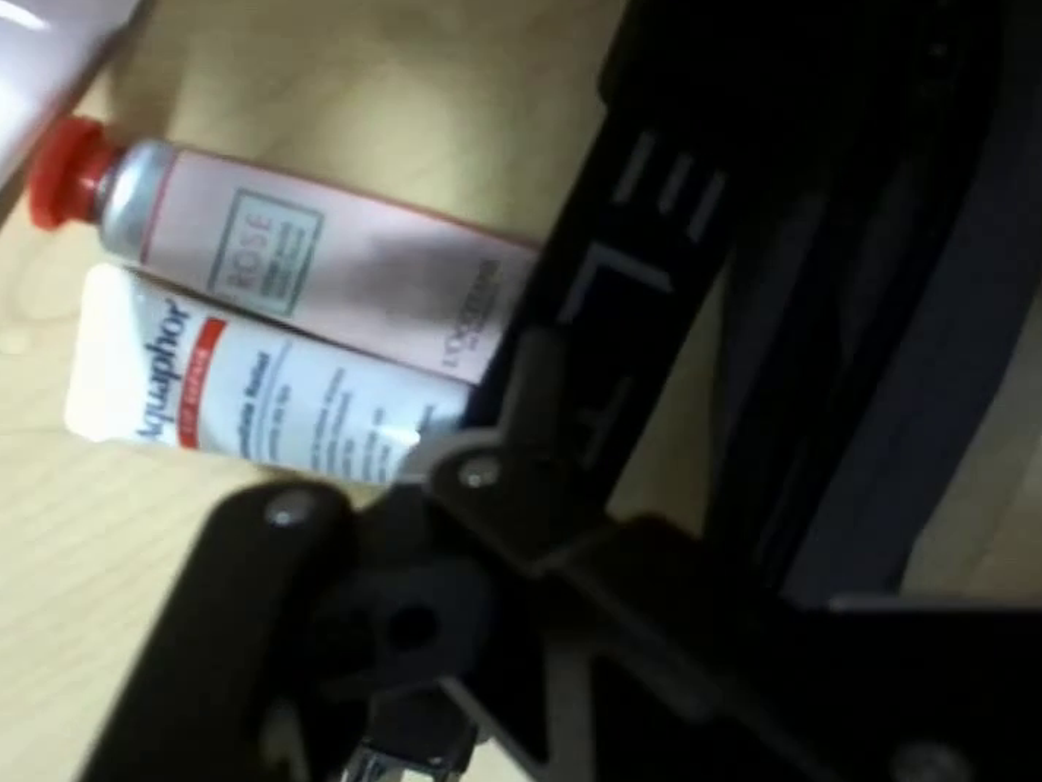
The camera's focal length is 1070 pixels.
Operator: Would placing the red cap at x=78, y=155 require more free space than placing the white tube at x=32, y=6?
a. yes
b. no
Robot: b. no
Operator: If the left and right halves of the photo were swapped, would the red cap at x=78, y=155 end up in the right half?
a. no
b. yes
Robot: b. yes
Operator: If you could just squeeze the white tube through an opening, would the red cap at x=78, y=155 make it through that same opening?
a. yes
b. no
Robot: a. yes
